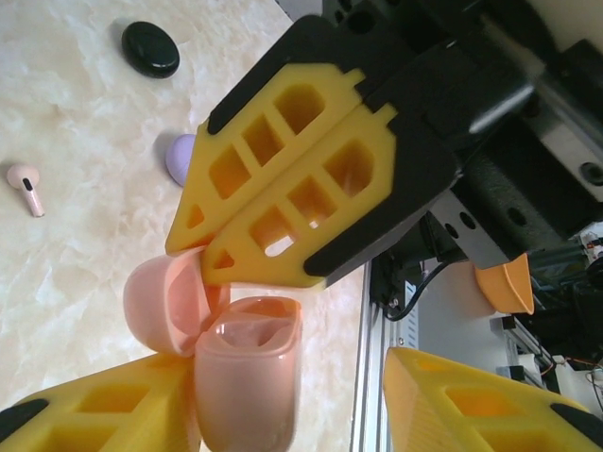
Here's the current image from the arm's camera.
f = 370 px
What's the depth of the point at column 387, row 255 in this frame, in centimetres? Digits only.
51.2
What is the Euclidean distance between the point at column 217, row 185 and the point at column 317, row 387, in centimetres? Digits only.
30.8
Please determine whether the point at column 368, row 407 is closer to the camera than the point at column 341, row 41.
no
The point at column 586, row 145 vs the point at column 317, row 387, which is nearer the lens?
point at column 586, row 145
